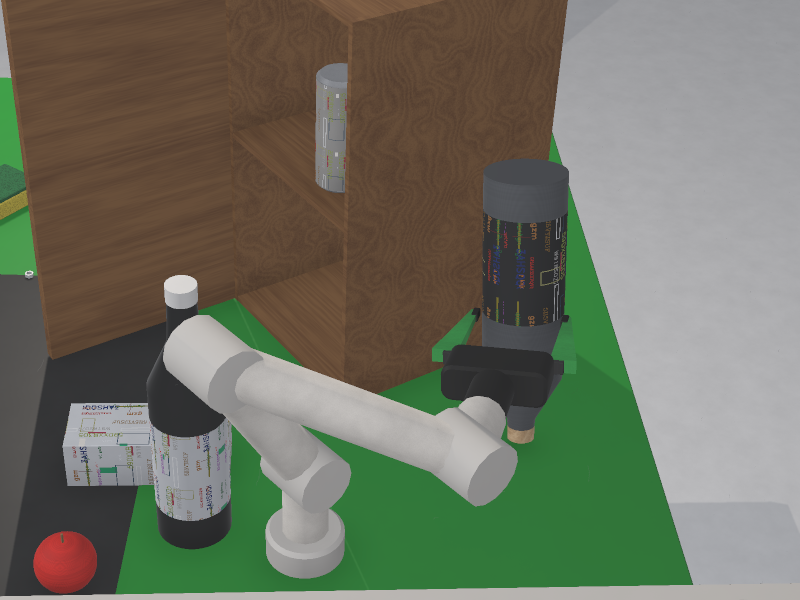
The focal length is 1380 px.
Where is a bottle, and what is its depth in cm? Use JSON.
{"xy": [524, 264], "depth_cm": 141.8}
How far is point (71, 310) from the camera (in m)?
1.616
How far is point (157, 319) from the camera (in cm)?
169.8
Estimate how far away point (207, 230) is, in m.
1.672
